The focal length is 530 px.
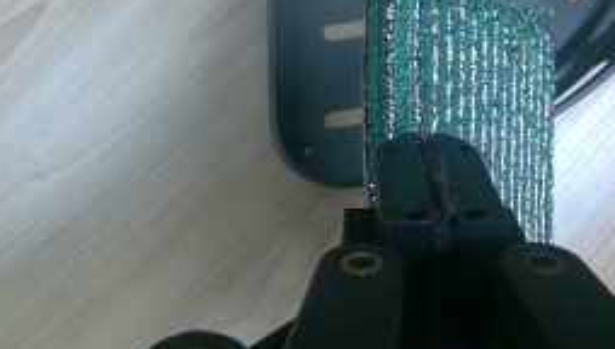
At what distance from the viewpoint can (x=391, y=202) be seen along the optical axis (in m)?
0.09

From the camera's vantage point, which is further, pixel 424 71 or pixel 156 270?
pixel 156 270

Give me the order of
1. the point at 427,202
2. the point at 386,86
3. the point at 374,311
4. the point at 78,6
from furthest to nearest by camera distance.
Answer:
the point at 78,6
the point at 386,86
the point at 427,202
the point at 374,311

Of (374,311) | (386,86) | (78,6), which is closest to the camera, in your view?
(374,311)

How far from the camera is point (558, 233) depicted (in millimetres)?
250

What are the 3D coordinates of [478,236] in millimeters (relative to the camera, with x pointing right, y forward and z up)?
(26, 78, -9)

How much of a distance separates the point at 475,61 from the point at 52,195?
0.19 meters

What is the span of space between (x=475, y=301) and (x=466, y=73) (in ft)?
0.28

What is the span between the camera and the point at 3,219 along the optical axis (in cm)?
24.4

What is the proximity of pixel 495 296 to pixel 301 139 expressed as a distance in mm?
177

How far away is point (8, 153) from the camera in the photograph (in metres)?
0.24

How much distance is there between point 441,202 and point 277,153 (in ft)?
0.54

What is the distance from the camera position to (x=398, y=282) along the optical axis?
0.228 ft

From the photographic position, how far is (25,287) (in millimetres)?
246

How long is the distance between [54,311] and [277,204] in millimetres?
107

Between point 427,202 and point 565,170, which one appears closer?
point 427,202

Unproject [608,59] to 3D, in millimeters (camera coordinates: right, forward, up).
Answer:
(139, 226, 53)

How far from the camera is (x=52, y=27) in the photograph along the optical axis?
242 millimetres

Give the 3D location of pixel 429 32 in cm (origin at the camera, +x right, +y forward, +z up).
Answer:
(3.3, 13.7, 3.8)

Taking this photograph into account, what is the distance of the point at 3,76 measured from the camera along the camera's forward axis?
242 millimetres

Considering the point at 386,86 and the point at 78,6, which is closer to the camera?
the point at 386,86

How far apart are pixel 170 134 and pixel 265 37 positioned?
0.06 meters

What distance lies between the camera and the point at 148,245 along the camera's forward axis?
0.807ft
